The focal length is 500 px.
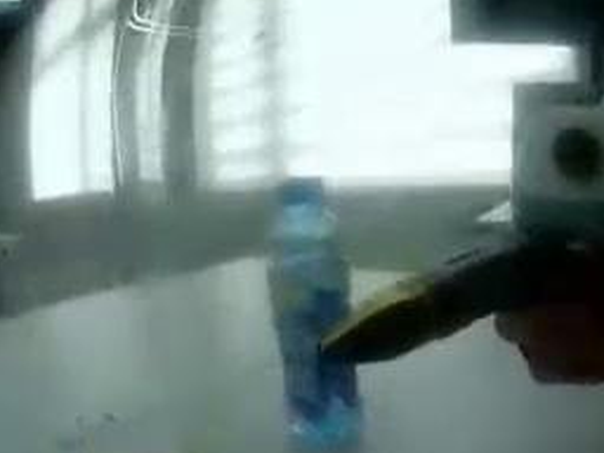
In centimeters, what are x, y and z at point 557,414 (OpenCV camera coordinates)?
(20.7, 15.8, 35.5)

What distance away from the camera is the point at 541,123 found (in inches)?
8.67

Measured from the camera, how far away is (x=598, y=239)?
206mm

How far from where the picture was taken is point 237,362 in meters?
0.587

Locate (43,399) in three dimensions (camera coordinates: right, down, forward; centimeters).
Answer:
(-31.2, 18.3, 49.8)

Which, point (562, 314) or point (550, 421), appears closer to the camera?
point (562, 314)

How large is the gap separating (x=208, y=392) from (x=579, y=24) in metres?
0.871

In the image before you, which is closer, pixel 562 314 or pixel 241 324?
pixel 562 314

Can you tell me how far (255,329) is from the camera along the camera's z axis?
28.15 inches

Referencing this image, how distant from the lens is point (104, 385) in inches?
21.12

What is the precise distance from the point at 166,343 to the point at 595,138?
61.6 cm

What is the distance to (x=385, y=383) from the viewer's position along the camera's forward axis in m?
0.478

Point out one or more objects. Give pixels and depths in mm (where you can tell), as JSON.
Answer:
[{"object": "clear glass dome cover", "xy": [435, 140]}, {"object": "blue Mizone bottle", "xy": [310, 307], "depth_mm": 362}]

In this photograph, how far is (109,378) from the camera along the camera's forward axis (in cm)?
55.4

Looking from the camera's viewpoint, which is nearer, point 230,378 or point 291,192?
point 291,192

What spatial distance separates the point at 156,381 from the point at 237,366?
98 millimetres

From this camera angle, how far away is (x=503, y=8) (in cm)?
83.1

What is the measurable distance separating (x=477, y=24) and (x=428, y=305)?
80.5 cm
